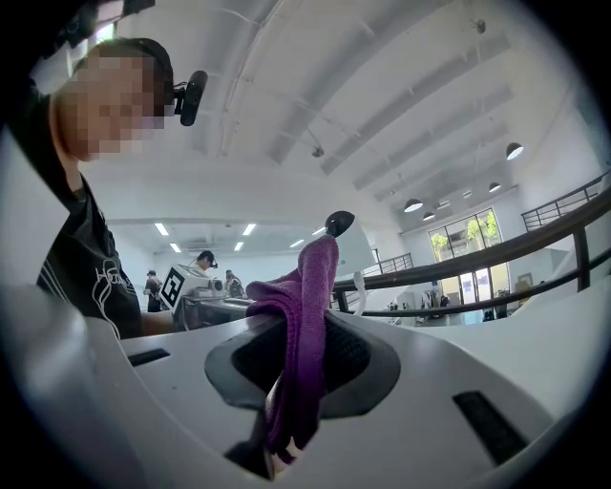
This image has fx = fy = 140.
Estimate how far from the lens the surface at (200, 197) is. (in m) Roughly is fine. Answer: 2.2
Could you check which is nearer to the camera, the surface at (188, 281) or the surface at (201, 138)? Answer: surface at (188, 281)
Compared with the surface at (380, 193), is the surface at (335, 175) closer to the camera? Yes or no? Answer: Yes
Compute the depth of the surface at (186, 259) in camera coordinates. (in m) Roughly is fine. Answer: 5.9
